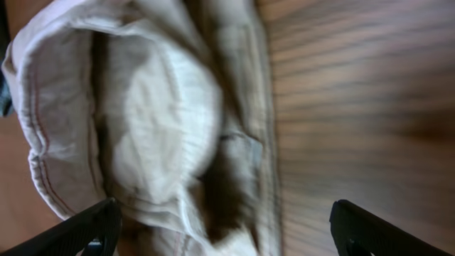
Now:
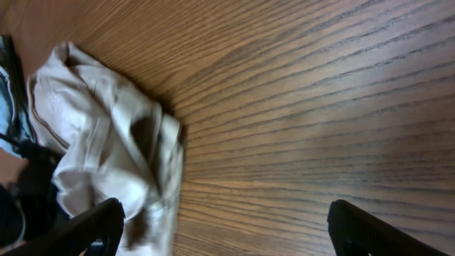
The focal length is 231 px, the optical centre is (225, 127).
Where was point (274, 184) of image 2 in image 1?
hidden
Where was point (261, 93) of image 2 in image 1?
[366, 70]
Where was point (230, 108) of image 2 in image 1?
[303, 88]
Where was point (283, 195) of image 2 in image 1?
hidden
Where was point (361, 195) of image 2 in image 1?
out of view
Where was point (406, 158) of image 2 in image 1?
out of view
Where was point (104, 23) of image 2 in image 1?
out of view
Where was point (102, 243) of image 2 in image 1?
on the gripper
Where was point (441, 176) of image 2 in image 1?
out of view
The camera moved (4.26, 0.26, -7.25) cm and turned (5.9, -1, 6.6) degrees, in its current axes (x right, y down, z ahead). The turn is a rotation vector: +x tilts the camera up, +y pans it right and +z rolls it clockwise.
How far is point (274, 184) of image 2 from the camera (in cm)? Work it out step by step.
Same point in image 1: hidden, so can't triangulate
Estimated depth: about 20.1 cm
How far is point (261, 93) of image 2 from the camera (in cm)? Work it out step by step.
Same point in image 1: (366, 70)
Lens distortion: small
Without the rotation = (366, 70) rotated by (-5.9, 1, -6.6) degrees = (362, 78)
Disparity in x = 362 - 261 = 101 px
Pixels from centre = 362 - 225 = 137 px
Depth = (focal length * move right - pixels from centre * move ahead) / disparity = (231 * 4.26 - 137 * (-7.25)) / 101 = (984.06 - (-993.25)) / 101 = 1977.31 / 101 = 19.6 cm
